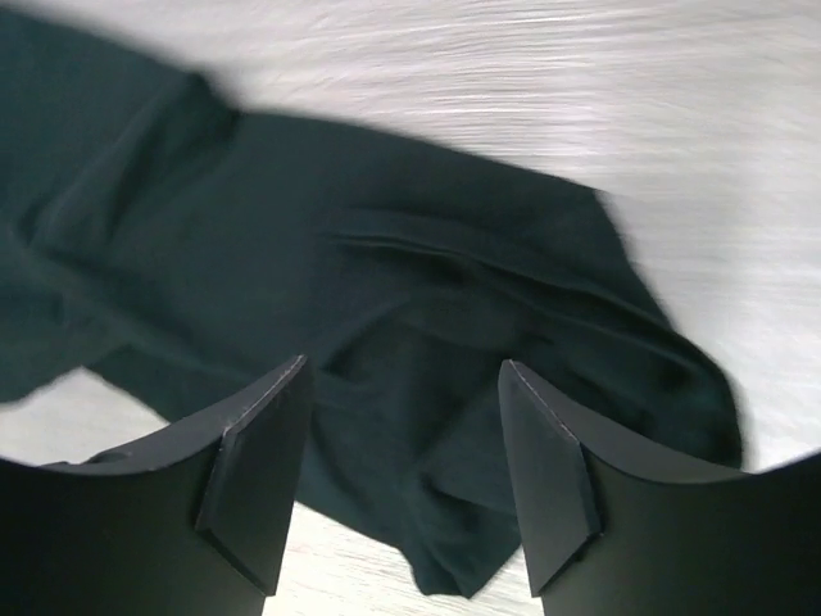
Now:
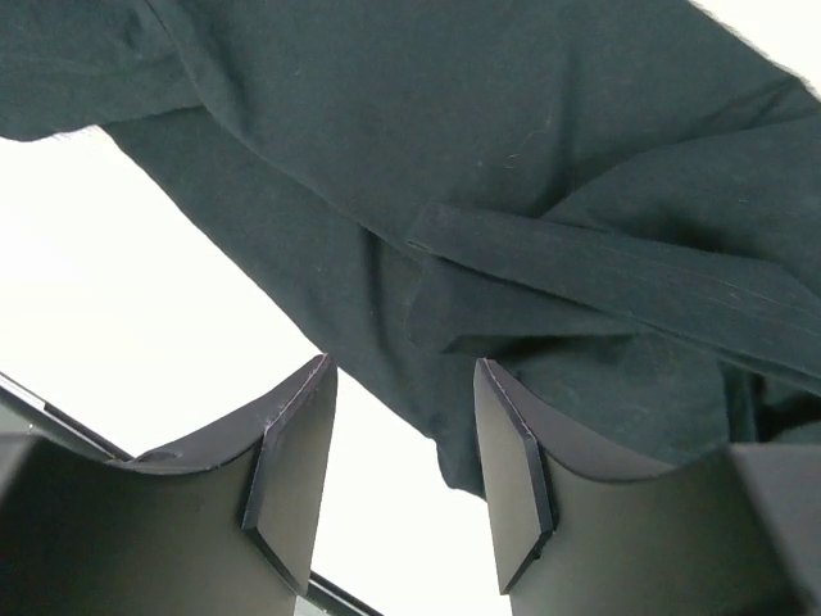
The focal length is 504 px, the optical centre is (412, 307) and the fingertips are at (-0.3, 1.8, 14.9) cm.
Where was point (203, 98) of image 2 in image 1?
[128, 340]
